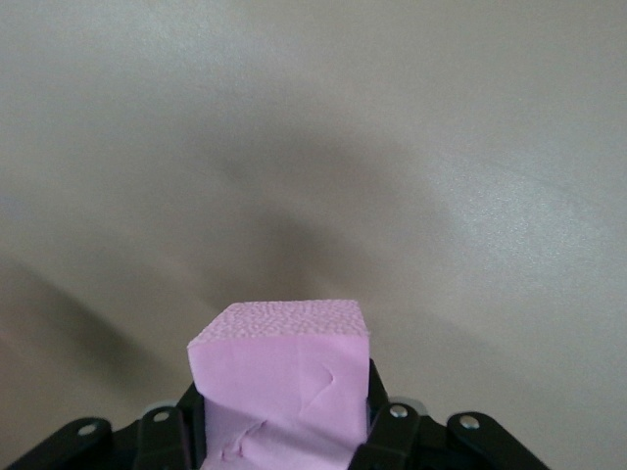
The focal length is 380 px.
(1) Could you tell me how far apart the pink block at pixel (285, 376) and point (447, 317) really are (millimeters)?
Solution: 162 millimetres
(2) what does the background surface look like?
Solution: It's a plain, smooth greyish-beige surface with soft shadows and a slight sheen.
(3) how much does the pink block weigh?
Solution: Can't tell from the photo.
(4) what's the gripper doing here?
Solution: It seems to be holding a pink block between its black jaws.
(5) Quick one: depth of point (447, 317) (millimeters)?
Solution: 251 millimetres
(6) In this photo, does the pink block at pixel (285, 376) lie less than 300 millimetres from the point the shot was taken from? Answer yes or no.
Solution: yes
